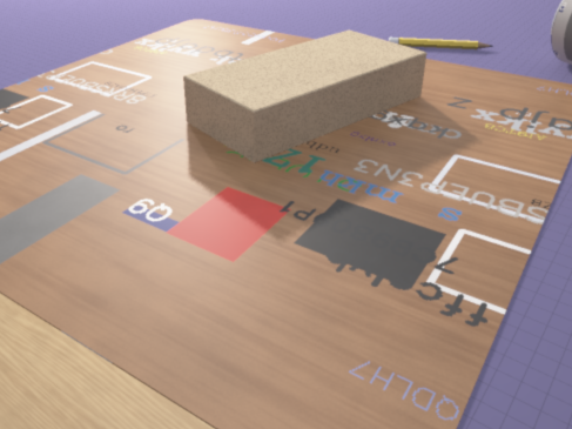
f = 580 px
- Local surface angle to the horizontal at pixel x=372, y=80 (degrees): 90
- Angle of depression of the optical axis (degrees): 34
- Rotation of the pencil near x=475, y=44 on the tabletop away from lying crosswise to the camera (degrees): 9
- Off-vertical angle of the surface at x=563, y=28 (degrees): 1
